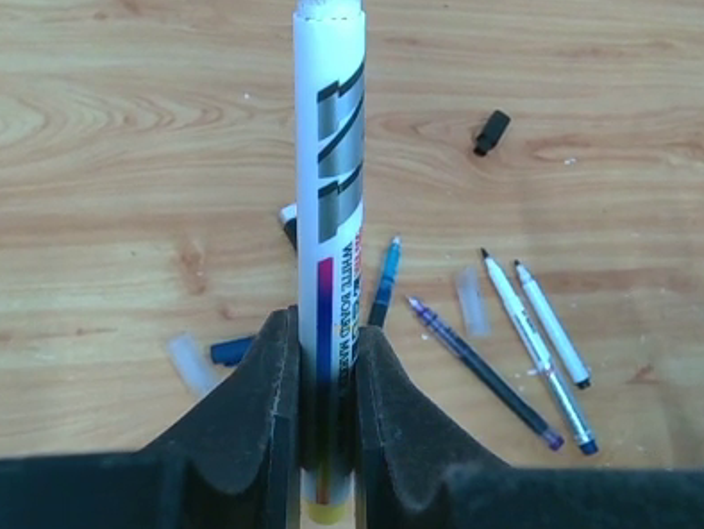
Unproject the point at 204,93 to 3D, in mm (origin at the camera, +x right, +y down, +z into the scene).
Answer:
(-91, -105, 426)

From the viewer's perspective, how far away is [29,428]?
34.4cm

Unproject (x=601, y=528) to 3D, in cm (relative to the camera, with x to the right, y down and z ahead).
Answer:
(1.2, 1.2, 3.3)

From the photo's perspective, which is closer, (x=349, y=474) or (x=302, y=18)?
(x=302, y=18)

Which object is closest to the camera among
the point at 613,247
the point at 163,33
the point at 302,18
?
the point at 302,18

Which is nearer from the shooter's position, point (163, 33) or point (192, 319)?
point (192, 319)

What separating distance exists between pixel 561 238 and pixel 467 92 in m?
0.118

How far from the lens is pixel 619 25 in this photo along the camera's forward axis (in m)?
0.534

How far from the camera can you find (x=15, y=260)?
36.7cm

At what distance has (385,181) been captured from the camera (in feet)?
1.438

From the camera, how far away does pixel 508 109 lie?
1.578ft

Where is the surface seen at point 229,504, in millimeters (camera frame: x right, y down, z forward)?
(-9, 18, 52)

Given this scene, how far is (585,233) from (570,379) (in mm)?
100

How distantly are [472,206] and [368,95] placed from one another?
0.325ft

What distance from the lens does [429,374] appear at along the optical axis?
40.6 cm

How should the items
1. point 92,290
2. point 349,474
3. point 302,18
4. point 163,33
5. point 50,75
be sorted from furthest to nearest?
point 163,33
point 50,75
point 92,290
point 349,474
point 302,18

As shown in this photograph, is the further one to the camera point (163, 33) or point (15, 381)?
point (163, 33)

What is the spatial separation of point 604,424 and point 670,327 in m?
0.085

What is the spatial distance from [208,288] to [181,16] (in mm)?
181

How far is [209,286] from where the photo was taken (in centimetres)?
38.9

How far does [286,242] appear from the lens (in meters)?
0.409

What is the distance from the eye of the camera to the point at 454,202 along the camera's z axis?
446 millimetres

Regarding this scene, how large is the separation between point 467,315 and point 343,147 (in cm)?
33.3
